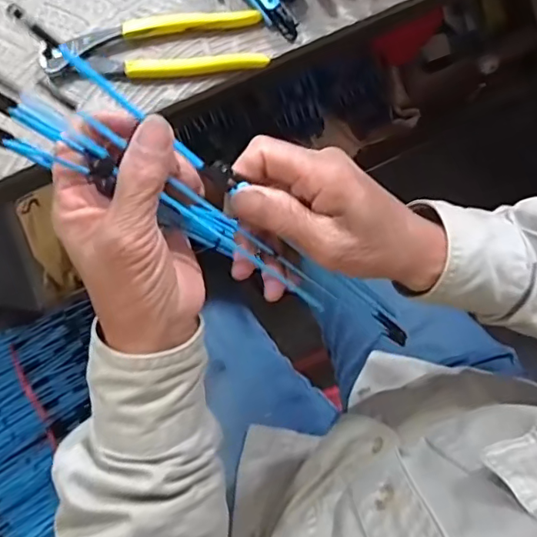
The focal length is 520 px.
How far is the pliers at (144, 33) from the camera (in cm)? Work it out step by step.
Edges: (40, 65), (256, 10)
Actual size parallel to the image plane: about 17.2 cm
Size in the image = sqrt((256 - 40)^2 + (65 - 10)^2) = 223 px
Distance = focal length * actual size / size in the image = 520 * 17.2 / 223 = 40.1 cm
